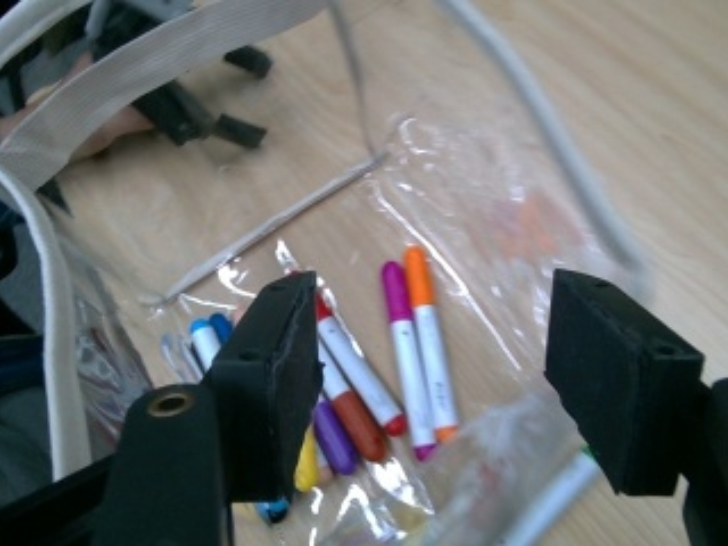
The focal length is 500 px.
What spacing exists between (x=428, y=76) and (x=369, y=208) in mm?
139

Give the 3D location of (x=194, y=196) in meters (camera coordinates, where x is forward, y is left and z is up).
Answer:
(0.419, 0.140, 0.063)

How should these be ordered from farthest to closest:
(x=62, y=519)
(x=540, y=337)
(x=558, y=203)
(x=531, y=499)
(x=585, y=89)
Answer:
1. (x=585, y=89)
2. (x=558, y=203)
3. (x=540, y=337)
4. (x=531, y=499)
5. (x=62, y=519)

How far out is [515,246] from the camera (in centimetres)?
35.1

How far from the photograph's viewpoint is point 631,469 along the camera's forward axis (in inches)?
2.84

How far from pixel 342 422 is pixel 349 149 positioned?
0.222 metres

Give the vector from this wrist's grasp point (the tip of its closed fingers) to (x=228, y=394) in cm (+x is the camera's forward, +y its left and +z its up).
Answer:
(-3.9, 3.5, -1.1)

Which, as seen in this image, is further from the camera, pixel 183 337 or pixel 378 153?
pixel 378 153

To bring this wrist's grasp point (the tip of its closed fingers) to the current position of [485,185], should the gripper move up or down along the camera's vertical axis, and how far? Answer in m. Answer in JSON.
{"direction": "up", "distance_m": 0.074}

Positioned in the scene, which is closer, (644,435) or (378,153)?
(644,435)

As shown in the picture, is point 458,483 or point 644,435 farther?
point 458,483

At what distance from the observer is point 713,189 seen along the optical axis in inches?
13.42

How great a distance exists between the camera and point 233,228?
0.399 metres

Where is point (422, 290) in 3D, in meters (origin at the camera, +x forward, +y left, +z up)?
(0.334, -0.040, -0.012)

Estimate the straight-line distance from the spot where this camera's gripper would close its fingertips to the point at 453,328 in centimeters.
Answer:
23.0

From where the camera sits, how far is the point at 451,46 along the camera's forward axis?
43.8 centimetres

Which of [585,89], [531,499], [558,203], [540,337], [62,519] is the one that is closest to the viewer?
[62,519]

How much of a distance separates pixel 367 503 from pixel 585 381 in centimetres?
25.1

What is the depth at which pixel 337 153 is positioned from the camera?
1.354ft

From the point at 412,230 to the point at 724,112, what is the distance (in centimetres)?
25.8

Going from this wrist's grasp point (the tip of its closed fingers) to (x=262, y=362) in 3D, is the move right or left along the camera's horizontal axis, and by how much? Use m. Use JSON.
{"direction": "left", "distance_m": 0.030}

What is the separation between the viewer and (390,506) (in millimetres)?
298

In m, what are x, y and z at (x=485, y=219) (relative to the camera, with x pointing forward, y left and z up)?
(0.364, -0.091, 0.040)

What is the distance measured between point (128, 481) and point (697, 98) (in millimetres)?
457

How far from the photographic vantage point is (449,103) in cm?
41.3

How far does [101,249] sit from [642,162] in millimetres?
432

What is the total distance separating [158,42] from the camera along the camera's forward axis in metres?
0.262
